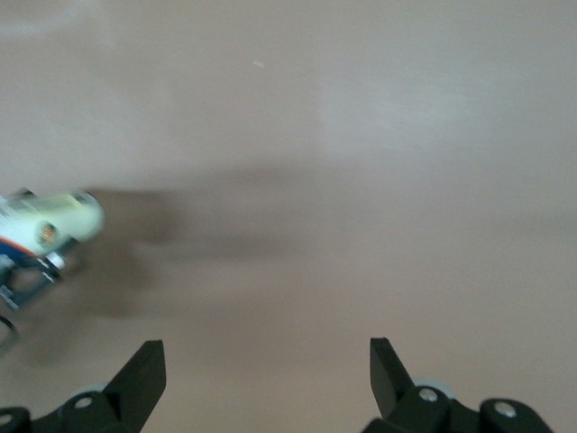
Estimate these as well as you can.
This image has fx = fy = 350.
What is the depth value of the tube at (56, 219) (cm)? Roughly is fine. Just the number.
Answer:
43
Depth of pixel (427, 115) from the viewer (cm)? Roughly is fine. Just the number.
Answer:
45
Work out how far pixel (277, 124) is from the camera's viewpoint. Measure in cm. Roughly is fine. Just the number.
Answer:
48
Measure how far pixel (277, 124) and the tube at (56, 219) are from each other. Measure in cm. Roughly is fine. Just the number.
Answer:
30
